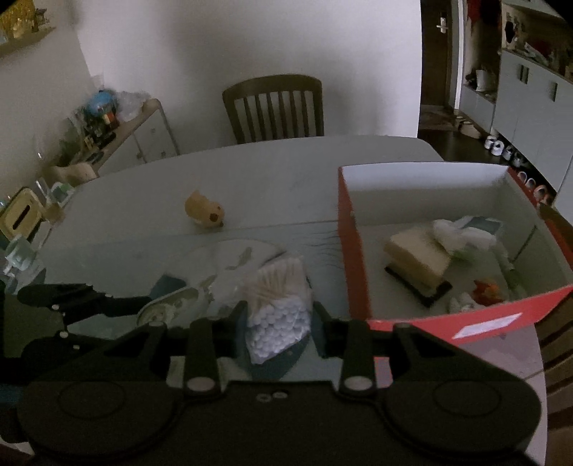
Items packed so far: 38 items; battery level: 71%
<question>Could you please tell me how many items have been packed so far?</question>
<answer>38 items</answer>
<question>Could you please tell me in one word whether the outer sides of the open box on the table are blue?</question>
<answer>Red</answer>
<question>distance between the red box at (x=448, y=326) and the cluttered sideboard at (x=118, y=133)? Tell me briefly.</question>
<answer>About 124.2 cm apart.</answer>
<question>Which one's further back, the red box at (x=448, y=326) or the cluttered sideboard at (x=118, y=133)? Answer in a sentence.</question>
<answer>The cluttered sideboard lies farther out.</answer>
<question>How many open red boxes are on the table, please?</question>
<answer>Just one</answer>
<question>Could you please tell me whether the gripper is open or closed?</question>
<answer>It looks open</answer>
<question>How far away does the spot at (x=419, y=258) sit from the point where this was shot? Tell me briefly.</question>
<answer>Roughly 26.7 cm from the viewpoint.</answer>
